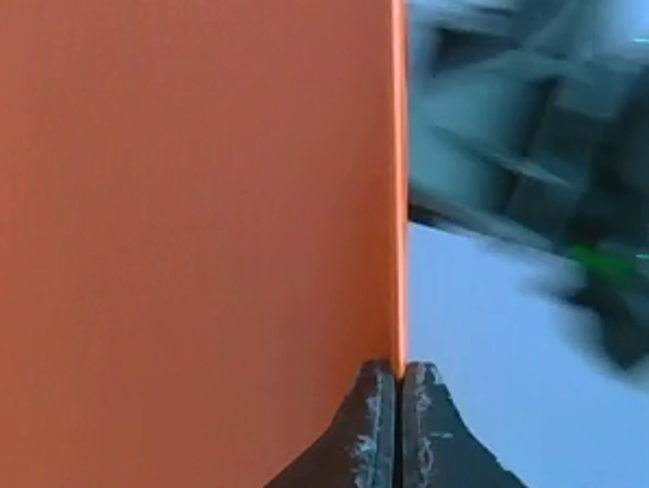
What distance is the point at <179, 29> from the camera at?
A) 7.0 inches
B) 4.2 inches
A) 7.0 inches
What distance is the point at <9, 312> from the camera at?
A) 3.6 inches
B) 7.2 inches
B) 7.2 inches
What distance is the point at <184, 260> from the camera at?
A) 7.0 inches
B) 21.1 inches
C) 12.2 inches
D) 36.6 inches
A) 7.0 inches
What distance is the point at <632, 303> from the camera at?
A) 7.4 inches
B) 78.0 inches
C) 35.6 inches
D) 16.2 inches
D) 16.2 inches
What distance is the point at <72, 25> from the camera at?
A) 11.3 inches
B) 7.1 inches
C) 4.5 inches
B) 7.1 inches
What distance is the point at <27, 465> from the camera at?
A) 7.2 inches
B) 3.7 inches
A) 7.2 inches
